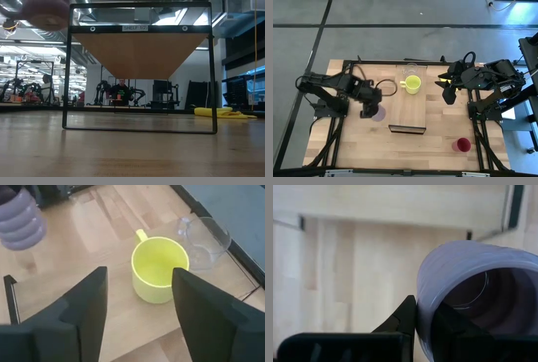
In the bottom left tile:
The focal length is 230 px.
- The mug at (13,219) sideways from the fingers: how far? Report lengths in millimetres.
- Left by 190 mm
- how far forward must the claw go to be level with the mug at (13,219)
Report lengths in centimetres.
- Around 27.8 cm
